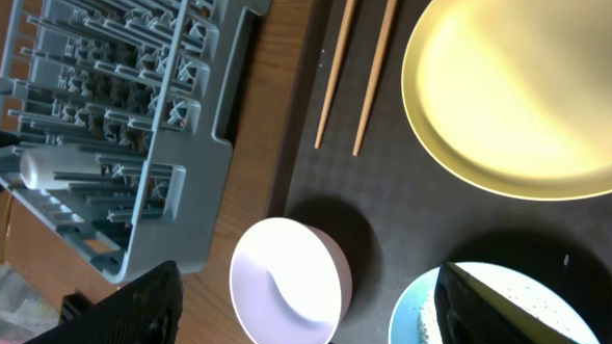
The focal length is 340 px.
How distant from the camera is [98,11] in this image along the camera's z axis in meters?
0.575

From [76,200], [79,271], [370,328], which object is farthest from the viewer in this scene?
[79,271]

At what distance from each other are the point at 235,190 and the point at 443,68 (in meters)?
0.252

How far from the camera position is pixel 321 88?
1.092 ft

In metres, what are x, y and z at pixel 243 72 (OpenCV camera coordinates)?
(-0.074, -0.119, 0.399)

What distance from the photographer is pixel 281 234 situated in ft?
1.039

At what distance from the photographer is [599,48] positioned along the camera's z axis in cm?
21.9

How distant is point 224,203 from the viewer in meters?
0.401

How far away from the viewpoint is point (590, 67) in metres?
0.221

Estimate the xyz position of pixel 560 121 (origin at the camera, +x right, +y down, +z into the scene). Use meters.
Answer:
(0.174, -0.035, 0.228)

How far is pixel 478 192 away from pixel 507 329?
20.8 centimetres

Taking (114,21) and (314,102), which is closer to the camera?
(314,102)

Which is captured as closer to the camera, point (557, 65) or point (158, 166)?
point (557, 65)

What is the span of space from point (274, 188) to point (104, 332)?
28.8 cm

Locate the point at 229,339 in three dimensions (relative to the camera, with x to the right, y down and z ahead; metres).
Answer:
(-0.087, 0.190, 0.382)

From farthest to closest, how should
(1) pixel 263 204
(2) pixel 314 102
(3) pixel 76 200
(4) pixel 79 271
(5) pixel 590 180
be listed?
(4) pixel 79 271 > (3) pixel 76 200 > (1) pixel 263 204 > (2) pixel 314 102 > (5) pixel 590 180

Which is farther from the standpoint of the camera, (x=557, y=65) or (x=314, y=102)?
(x=314, y=102)

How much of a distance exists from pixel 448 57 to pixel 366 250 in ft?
0.575

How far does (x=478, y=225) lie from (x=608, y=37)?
0.484 ft

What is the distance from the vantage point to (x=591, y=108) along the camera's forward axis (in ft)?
0.720

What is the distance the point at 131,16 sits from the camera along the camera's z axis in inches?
20.33

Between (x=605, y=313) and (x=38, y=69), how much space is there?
826 mm

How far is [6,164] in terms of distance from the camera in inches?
22.69
